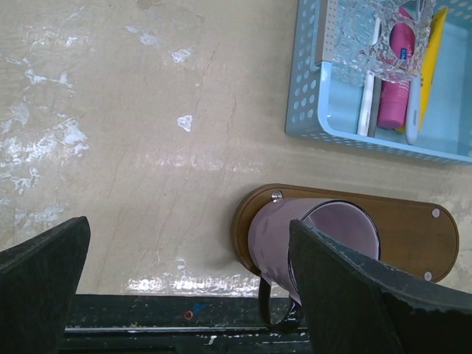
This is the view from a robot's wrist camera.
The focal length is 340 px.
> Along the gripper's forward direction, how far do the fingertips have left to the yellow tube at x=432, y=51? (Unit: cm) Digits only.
29.1
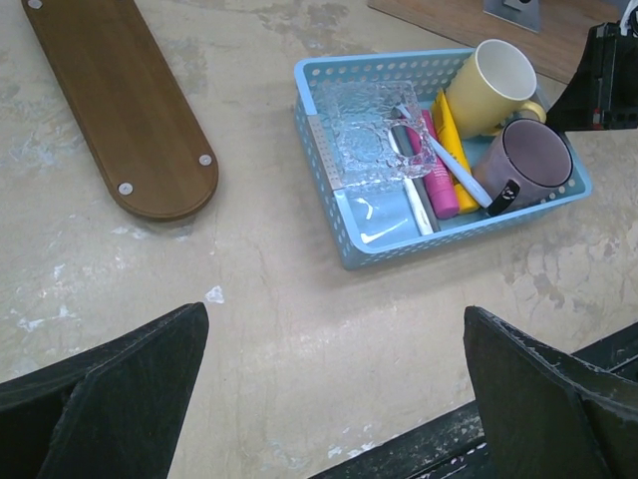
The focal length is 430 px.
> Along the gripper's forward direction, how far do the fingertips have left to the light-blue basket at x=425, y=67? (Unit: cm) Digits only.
40.1
